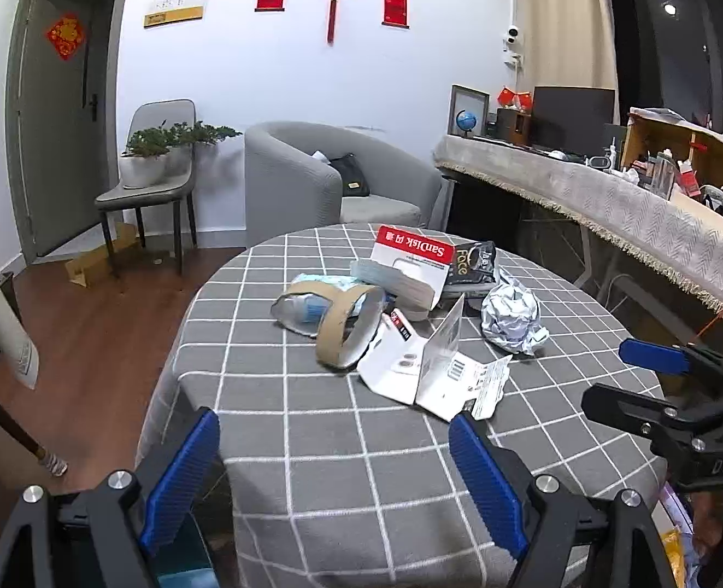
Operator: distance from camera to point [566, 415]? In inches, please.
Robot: Roughly 7.8 in.
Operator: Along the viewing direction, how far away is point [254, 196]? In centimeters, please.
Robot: That's 117.1 cm.
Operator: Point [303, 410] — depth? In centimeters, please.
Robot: Depth: 18.2 cm.
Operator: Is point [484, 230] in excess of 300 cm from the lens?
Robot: no
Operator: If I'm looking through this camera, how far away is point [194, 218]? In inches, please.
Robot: That's 59.5 in.
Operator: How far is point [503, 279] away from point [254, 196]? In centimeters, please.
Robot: I'd say 107.0 cm.
